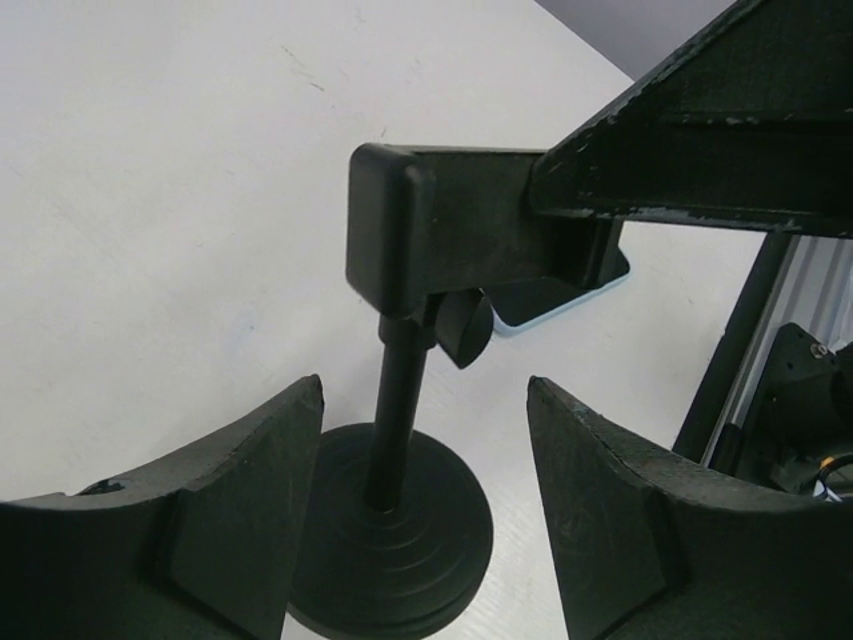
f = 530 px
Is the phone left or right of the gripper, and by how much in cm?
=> right 7.3
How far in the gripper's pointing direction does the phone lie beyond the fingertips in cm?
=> 18.8
